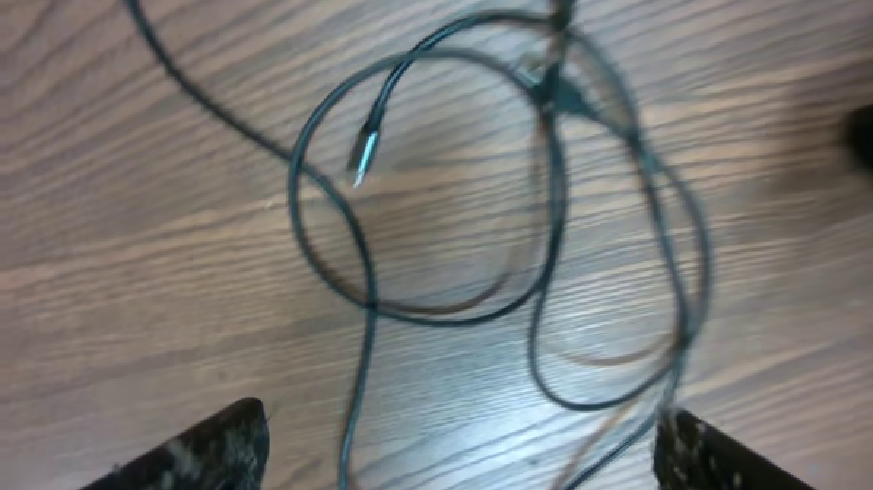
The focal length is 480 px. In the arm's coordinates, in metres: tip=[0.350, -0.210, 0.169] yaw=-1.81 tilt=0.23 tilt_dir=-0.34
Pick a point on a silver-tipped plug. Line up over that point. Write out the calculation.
Silver-tipped plug: at (368, 137)
Spot straight below the gripper: (459, 249)
Error right in the image ~ -0.047 m
Error up in the image ~ 0.059 m
Image right, in the arm's axes = (cos(yaw), sin(yaw)) = (cos(-1.81), sin(-1.81)) = (-0.237, -0.972)
Image up, in the arm's axes = (-sin(yaw), cos(yaw)) = (0.972, -0.237)
Move = error right * image right + error up * image up = -0.047 * (-0.237, -0.972) + 0.059 * (0.972, -0.237) = (0.068, 0.032) m
Goal = tip + move = (0.350, -0.210) + (0.068, 0.032) = (0.418, -0.178) m
Distance to move = sqrt(0.068**2 + 0.032**2) = 0.075 m
Lined up already (within 0.02 m)? 0.075 >= 0.02, so no
